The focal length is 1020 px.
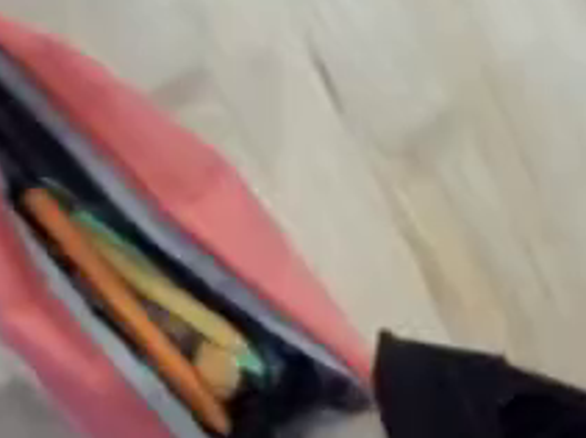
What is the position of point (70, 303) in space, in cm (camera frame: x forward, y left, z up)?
(32.9, 7.4, -2.8)

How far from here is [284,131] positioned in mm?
433

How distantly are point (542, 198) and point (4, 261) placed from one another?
9.41 inches

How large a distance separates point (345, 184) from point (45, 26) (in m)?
0.141

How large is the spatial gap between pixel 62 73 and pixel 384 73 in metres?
0.157

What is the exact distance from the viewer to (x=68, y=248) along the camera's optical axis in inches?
14.30

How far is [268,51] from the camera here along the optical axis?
1.425 ft

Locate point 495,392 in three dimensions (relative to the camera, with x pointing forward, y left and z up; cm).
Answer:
(18.2, -3.4, -3.0)

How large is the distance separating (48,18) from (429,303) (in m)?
0.198

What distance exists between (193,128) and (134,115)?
6.9 centimetres

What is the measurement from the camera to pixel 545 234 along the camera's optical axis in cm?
45.3

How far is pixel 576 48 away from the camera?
465 millimetres

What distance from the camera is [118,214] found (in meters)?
0.365

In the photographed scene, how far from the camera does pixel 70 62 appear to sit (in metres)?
0.345

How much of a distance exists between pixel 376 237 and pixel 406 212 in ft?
0.055

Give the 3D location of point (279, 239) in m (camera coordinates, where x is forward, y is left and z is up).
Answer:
(0.360, 0.006, -0.007)

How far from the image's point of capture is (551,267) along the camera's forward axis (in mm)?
452

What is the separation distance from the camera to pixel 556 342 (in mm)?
449
